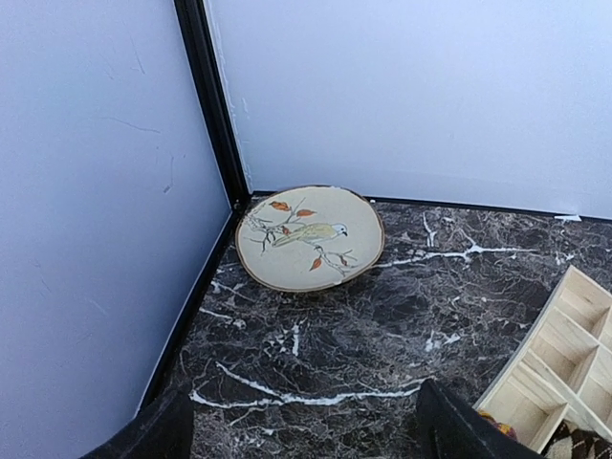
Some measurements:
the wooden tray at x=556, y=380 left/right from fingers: Right 0.240 meters
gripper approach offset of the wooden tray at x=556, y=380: 0.082 meters
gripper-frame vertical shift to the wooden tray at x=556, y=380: Down 0.133 meters
